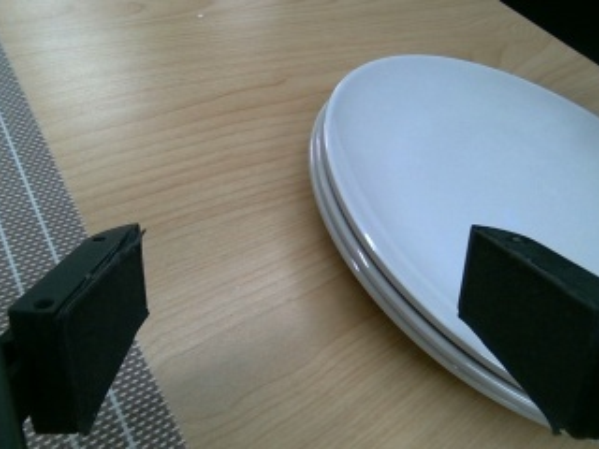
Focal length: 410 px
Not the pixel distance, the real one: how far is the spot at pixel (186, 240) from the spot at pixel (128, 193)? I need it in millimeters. About 32 mm.
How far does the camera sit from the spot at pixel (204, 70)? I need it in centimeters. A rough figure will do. About 22 cm.
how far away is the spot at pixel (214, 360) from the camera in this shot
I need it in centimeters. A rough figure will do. About 13 cm.
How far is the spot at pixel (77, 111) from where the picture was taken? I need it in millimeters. About 178 mm.
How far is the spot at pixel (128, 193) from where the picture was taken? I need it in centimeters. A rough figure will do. About 16 cm.
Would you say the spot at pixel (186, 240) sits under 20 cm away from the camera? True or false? True.
